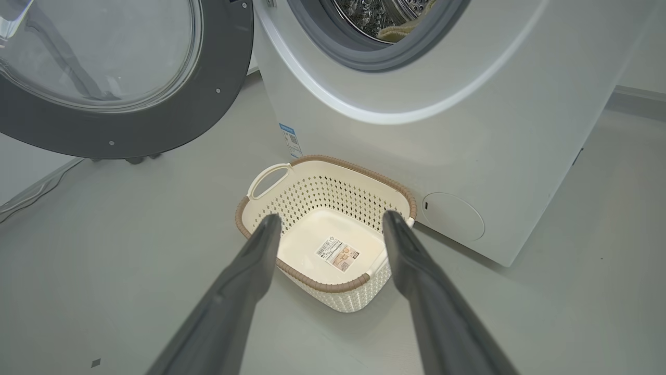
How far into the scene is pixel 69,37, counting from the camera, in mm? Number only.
314
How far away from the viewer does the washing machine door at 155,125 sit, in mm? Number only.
440
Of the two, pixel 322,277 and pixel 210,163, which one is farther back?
pixel 210,163
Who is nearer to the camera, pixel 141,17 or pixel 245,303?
pixel 245,303
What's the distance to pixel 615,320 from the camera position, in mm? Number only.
357
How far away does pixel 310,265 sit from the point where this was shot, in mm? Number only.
501
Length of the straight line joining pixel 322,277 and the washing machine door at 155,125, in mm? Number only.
401
